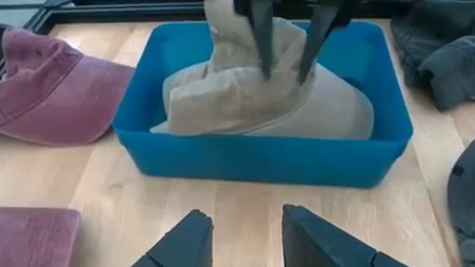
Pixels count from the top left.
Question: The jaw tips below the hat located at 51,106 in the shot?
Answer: yes

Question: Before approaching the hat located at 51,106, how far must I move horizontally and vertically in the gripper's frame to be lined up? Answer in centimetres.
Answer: 17.7 centimeters to the left, 4.3 centimeters down

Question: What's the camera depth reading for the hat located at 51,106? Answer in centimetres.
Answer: 41.2 centimeters

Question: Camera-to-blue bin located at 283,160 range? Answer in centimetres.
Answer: 33.0 centimeters

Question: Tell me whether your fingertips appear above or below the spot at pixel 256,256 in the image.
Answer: above

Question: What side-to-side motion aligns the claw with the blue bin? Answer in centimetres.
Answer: 5.3 centimeters to the right

